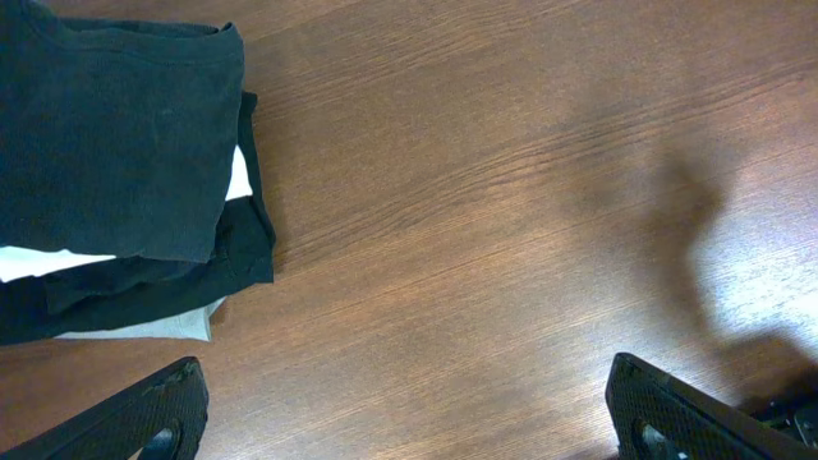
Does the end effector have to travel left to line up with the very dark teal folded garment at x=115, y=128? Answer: Yes.
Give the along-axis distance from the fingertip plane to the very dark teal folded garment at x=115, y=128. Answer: 278 mm ahead.
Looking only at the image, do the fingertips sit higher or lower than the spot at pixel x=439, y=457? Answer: The fingertips are higher in the image.
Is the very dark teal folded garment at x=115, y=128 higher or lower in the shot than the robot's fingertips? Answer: The very dark teal folded garment at x=115, y=128 is higher in the shot.
